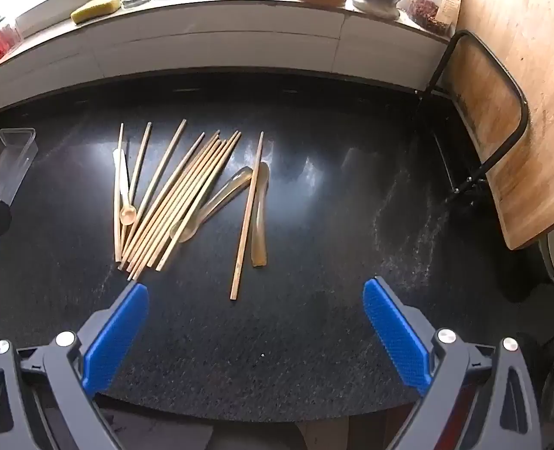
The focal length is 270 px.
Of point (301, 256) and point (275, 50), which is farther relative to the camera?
point (275, 50)

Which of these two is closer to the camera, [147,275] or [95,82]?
[147,275]

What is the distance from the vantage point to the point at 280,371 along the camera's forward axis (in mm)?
272

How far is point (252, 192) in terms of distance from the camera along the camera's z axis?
1.141ft

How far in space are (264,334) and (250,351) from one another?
0.086 ft

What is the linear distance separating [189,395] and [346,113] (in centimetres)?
49.8

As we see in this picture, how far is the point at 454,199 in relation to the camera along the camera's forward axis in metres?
0.361

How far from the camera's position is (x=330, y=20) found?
1.047 feet

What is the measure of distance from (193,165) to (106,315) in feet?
1.033

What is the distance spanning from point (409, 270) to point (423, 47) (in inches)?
15.06

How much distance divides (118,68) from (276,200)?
15.86 inches

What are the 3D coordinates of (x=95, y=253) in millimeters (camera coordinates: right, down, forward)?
(-249, 44, 302)

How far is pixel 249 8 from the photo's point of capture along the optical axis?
0.986 feet

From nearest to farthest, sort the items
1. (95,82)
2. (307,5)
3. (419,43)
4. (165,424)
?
(165,424)
(307,5)
(419,43)
(95,82)

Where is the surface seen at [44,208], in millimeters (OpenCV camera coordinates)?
(-391, -22, 316)

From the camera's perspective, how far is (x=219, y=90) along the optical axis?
1.427 feet

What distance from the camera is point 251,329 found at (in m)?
0.289

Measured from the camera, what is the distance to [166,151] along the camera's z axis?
369mm

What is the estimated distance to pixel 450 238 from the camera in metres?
0.356

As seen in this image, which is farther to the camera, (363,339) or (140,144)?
(140,144)

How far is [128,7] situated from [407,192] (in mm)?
563

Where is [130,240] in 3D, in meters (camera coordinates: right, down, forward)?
(-0.194, 0.023, 0.312)

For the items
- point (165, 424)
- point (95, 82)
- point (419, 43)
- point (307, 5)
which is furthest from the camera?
point (95, 82)
